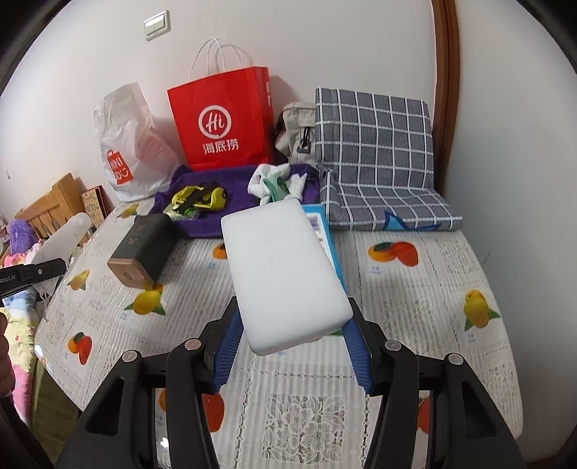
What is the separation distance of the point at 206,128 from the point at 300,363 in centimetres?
51.5

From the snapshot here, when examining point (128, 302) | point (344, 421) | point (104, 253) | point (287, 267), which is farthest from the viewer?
point (104, 253)

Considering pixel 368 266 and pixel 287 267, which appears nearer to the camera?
pixel 287 267

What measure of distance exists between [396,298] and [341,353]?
10.5 centimetres

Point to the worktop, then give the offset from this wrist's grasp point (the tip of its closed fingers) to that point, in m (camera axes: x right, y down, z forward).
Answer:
(414, 288), offset (0.166, 0.023, 0.141)

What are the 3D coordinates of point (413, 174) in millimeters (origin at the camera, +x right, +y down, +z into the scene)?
(260, -154, 414)

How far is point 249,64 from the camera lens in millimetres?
430

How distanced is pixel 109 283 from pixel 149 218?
0.153m

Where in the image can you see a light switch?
(156, 25)

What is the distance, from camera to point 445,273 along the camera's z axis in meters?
0.280

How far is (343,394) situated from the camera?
0.608 feet

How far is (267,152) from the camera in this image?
50.0 centimetres

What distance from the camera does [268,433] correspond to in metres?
0.159

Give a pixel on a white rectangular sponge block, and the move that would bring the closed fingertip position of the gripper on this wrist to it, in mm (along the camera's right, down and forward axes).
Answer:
(283, 272), offset (-6, -24, -25)

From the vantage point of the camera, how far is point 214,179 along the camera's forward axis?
504 millimetres

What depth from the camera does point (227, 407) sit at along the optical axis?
0.180 m

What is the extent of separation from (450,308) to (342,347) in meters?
0.162

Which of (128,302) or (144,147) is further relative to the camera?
(144,147)

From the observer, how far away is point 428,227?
1.113 feet

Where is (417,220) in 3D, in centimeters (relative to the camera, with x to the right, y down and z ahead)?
(21.0, -4.1, 33.3)
